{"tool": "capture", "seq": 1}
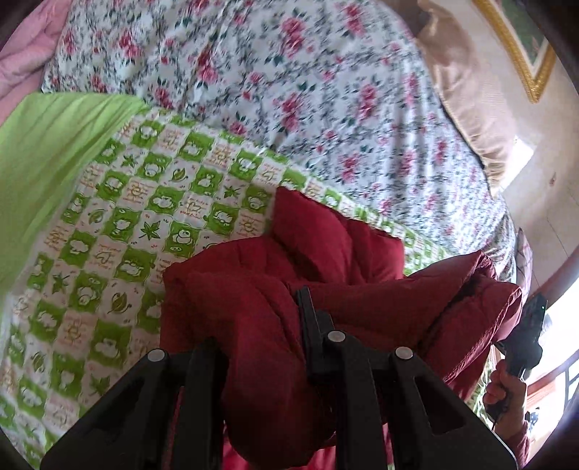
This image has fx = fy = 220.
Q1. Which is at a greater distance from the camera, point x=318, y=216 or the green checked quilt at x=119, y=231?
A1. Point x=318, y=216

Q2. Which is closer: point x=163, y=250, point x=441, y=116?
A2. Point x=163, y=250

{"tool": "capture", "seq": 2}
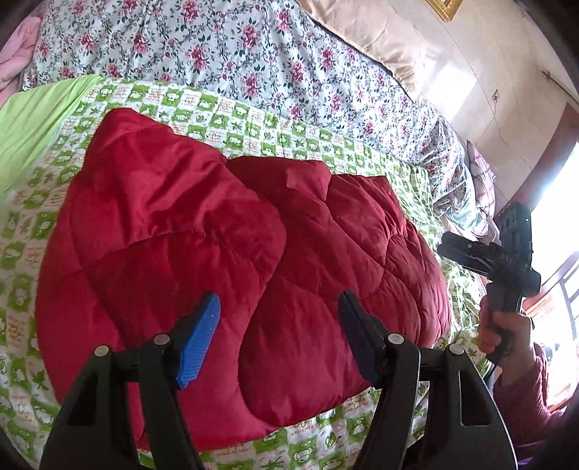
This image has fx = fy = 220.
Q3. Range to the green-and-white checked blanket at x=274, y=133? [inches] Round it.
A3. About 19 in

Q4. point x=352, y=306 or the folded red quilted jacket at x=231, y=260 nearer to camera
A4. Point x=352, y=306

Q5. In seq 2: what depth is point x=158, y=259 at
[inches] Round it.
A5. About 5 in

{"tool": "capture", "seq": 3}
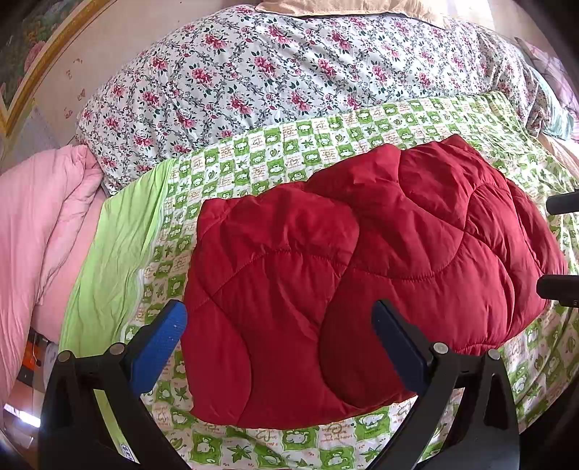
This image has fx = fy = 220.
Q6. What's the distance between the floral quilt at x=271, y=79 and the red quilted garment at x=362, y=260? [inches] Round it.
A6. About 18 in

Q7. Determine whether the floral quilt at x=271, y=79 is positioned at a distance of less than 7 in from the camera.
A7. No

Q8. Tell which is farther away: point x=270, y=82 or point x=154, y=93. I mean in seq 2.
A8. Point x=270, y=82

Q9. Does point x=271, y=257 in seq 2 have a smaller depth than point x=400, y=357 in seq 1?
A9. No

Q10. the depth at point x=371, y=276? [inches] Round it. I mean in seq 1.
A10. About 13 in

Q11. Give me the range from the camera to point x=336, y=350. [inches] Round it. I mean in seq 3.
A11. About 6 in

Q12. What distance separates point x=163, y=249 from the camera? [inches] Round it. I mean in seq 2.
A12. About 5 in

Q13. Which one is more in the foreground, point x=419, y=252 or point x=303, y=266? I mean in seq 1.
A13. Point x=303, y=266

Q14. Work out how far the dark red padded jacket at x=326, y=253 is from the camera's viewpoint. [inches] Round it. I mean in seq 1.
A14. About 11 in

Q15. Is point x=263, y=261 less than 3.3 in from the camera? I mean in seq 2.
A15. No

